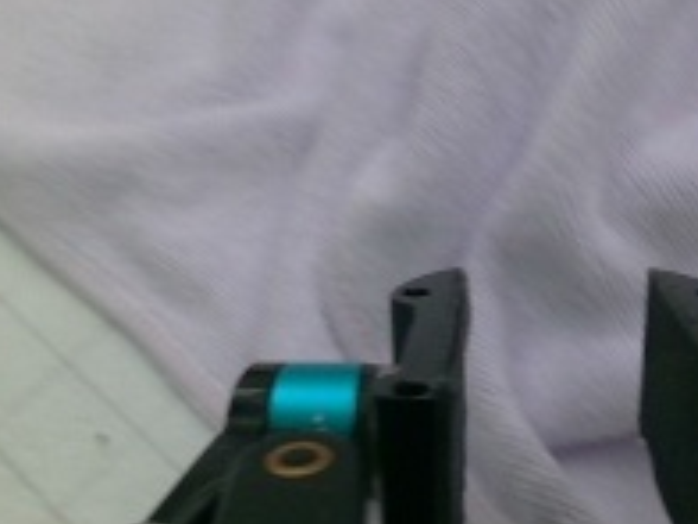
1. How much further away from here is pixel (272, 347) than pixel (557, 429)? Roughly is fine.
25 millimetres
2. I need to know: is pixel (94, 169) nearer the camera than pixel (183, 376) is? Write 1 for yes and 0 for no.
0
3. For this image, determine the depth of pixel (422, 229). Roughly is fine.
165 millimetres
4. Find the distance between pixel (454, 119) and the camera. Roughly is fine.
169 millimetres
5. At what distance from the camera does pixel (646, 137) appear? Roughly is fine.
156 millimetres
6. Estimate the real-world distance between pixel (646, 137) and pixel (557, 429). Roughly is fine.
66 millimetres
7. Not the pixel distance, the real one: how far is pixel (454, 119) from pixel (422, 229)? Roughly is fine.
26 millimetres
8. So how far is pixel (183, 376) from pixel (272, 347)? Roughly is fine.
19 millimetres
